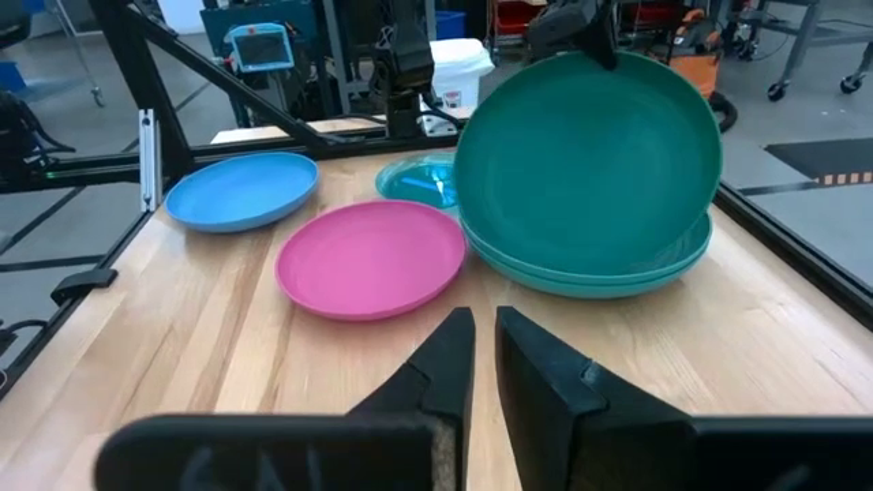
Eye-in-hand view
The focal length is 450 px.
### is the pink plate at (371, 259) on the gripper's right side
Return JSON.
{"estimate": false}

### How far ahead, along the approach direction, is the teal plate at (589, 154) from the gripper fingers, in centimeters? Return JSON.
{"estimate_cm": 36.6}

### Relative to the gripper, is the teal plate at (589, 154) on the left? Return JSON.
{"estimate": false}

### Approach-axis distance from fingertips to the pink plate at (371, 259), please. Answer in centimeters. Return JSON.
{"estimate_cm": 33.9}

